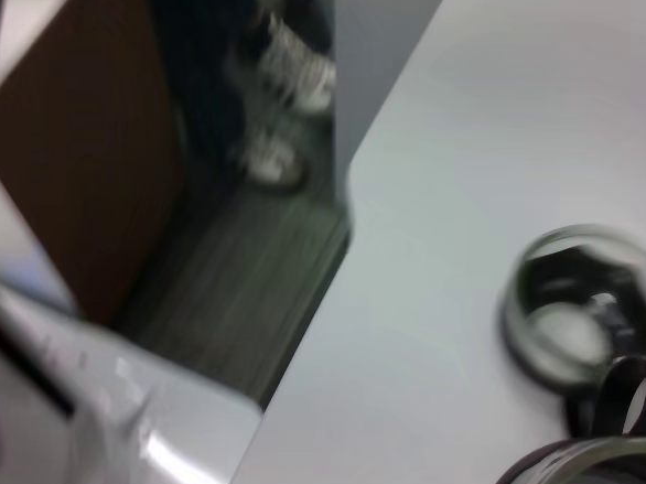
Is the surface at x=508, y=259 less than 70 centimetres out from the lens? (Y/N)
Y
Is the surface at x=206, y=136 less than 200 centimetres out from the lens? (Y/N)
Y
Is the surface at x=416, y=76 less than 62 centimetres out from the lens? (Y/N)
Y
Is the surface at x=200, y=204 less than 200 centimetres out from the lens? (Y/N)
Y
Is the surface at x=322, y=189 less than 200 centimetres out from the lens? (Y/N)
Y
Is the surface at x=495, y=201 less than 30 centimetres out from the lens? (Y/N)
N
